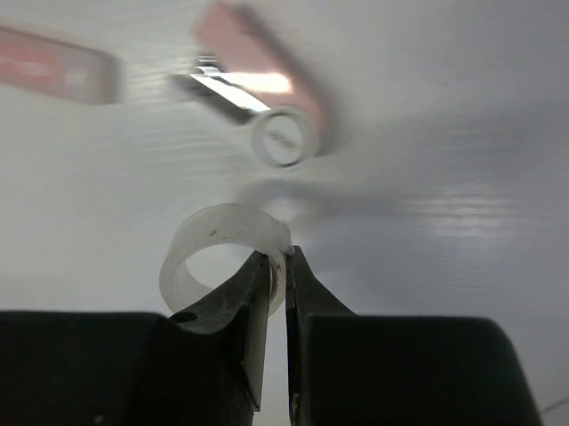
- Farther one, pixel (264, 188) or pixel (303, 77)? Answer in a sentence.
- Pixel (264, 188) is the farther one.
- Pixel (428, 211) is how far from the camera? Tell me briefly.
- 16.0 cm or so.
- Tell me how far into the scene pixel (156, 277) sits, measured from the camera. Tell me briefly.
- Depth: 20.4 cm.
- What's the distance to pixel (380, 283) from the camera position? Answer in a sentence.
- The camera is 17.9 cm from pixel (380, 283).
